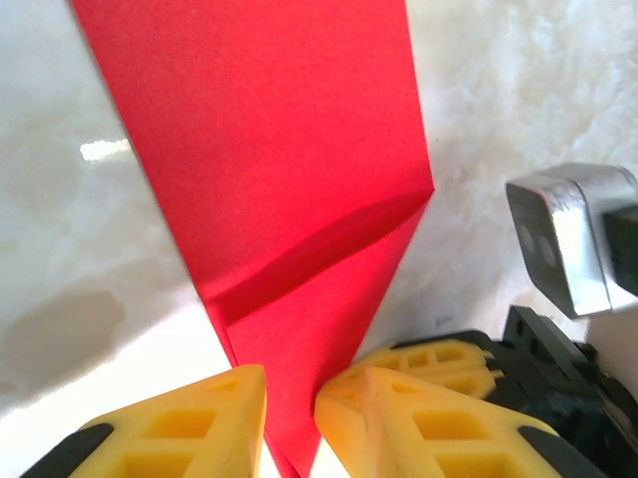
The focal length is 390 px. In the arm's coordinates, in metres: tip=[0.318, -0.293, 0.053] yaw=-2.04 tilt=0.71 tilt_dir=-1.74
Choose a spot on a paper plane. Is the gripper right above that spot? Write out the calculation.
Paper plane: pixel (288, 178)
Going straight down, the gripper lands at: (238, 327)
Offset right in the image ≈ 0.019 m
Offset up in the image ≈ 0.046 m
Image right, in the arm's axes = (cos(yaw), sin(yaw)) = (cos(-2.04), sin(-2.04)) = (-0.452, -0.892)
Image up, in the arm's axes = (-sin(yaw), cos(yaw)) = (0.892, -0.452)
Move = offset right × image right + offset up × image up = 0.019 × (-0.452, -0.892) + 0.046 × (0.892, -0.452) = (0.032, -0.038) m
Target = tip + move = (0.318, -0.293) + (0.032, -0.038) = (0.350, -0.331) m
Distance to move = √(0.032² + (-0.038)²) = 0.050 m
Lined up (within 0.02 m)? 0.050 ≥ 0.02, so no
